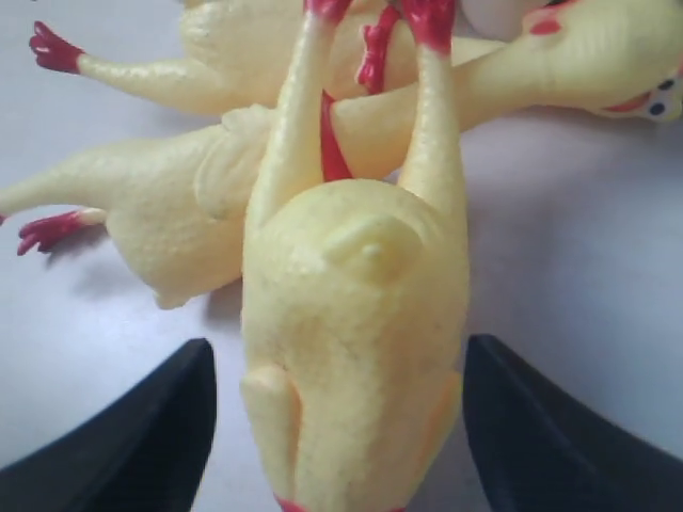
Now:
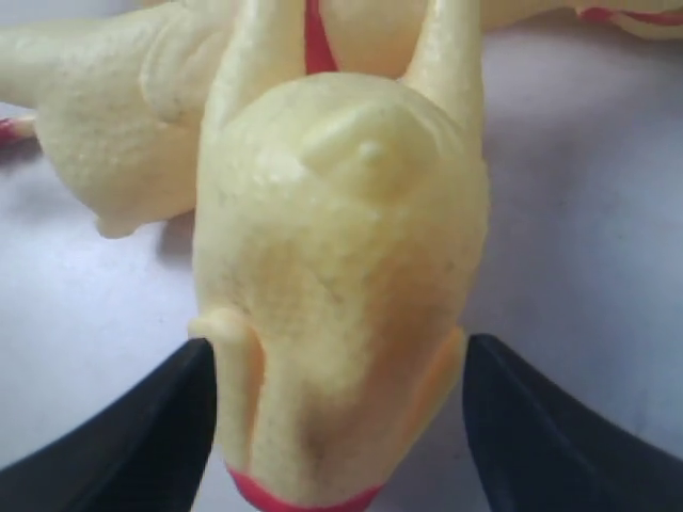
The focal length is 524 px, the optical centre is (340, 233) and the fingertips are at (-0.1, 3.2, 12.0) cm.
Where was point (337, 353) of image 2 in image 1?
[357, 399]
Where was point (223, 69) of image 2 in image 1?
[260, 183]
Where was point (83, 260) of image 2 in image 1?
[143, 328]
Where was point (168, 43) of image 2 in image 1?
[214, 159]
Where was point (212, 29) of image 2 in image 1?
[248, 147]
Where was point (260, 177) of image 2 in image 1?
[293, 269]
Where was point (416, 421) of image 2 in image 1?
[427, 452]
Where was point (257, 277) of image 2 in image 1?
[294, 343]
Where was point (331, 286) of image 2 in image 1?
[349, 348]
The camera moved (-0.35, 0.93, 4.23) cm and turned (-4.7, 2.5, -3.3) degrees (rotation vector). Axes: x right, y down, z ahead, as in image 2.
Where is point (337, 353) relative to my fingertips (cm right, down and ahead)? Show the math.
In image 1: (357, 399)
Lens distortion: small, but the point shifts too little to triangulate reliably
Depth by eye: about 12.4 cm
Right of the camera = (x - centre x) * depth / focal length = (337 - 340) * 12.4 / 524 = -0.1 cm
Down from the camera = (y - centre y) * depth / focal length = (353 - 233) * 12.4 / 524 = 2.8 cm
Offset = (right, down, depth) - fingertips = (-0.1, 2.8, 12.4) - (-0.1, 3.2, 12.0) = (0.0, -0.4, 0.4) cm
Between the fingers? yes
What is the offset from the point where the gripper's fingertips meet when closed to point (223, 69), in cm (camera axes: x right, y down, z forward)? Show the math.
In image 1: (260, 183)
Lens distortion: small
Without the rotation = (260, 183) rotated by (4.7, -2.5, 3.3) degrees = (240, 133)
Disparity in y = 133 - 69 = 64 px
Pixels from centre = 133 - 233 = -100 px
Depth = (focal length * move down - pixels from centre * move ahead) / disparity = (524 * 0.93 - (-100) * 4.23) / 64 = (487.32 - (-423)) / 64 = 910.32 / 64 = 14.2 cm
Right of the camera = (x - centre x) * depth / focal length = (223 - 340) * 14.2 / 524 = -3.2 cm
Down from the camera = (y - centre y) * depth / focal length = (69 - 233) * 14.2 / 524 = -4.4 cm
Offset = (right, down, depth) - fingertips = (-3.2, -4.4, 14.2) - (-0.1, 3.2, 12.0) = (-3.1, -7.6, 2.2) cm
Between the fingers? no
